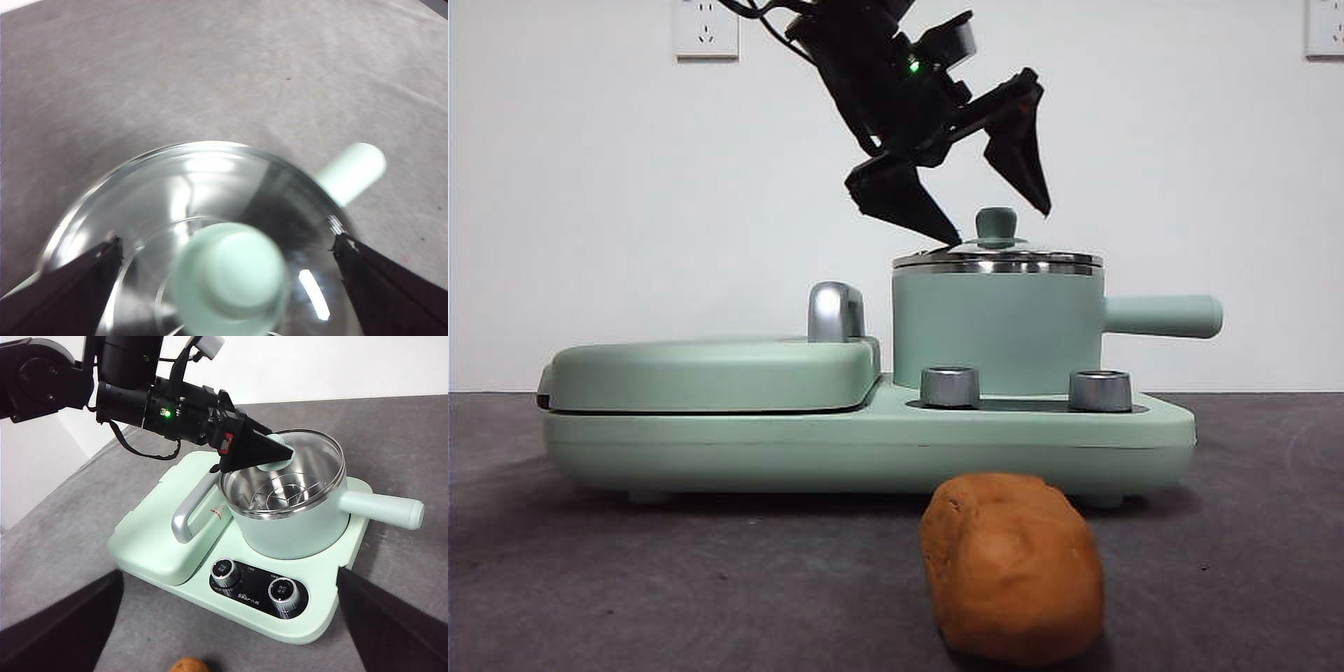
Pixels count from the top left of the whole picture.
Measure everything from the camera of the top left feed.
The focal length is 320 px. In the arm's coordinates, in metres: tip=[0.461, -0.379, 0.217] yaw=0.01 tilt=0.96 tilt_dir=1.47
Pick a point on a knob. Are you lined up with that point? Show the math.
Knob: pixel (232, 278)
Going straight down, the gripper lands at: (232, 244)
Error right in the picture ≈ -0.001 m
Error up in the picture ≈ -0.014 m
Picture right, in the arm's axes = (cos(yaw), sin(yaw)) = (cos(0.01), sin(0.01)) = (1.000, 0.010)
Picture up, in the arm's axes = (-sin(yaw), cos(yaw)) = (-0.010, 1.000)
Move = error right * picture right + error up * picture up = -0.001 * (1.000, 0.010) + (-0.014) * (-0.010, 1.000) = (-0.001, -0.014) m
Target = tip + move = (0.461, -0.379) + (-0.001, -0.014) = (0.460, -0.393) m
Length of the move = sqrt((-0.001)^2 + (-0.014)^2) = 0.014 m
Lined up (within 0.02 m)? 0.014 < 0.02, so yes
